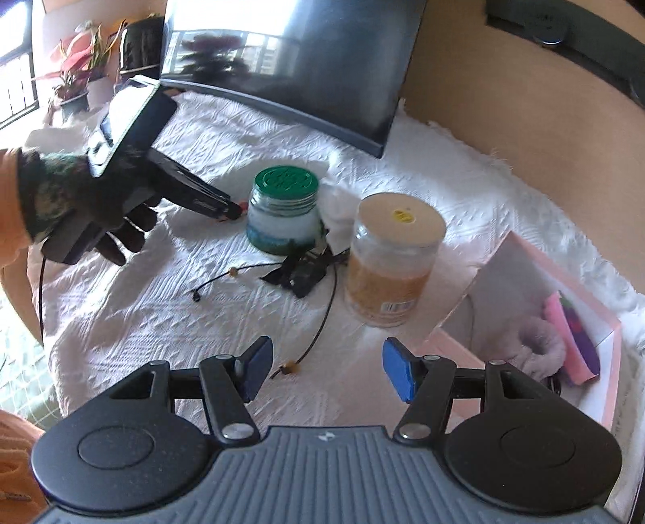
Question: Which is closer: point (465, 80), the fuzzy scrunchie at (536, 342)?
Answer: The fuzzy scrunchie at (536, 342)

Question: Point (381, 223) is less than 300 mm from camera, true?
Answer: Yep

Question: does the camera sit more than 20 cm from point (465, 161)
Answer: Yep

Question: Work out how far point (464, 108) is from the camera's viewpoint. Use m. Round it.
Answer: Roughly 0.37 m

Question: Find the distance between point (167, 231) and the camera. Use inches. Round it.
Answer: Roughly 13 in

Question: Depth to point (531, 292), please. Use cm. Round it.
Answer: Roughly 32 cm

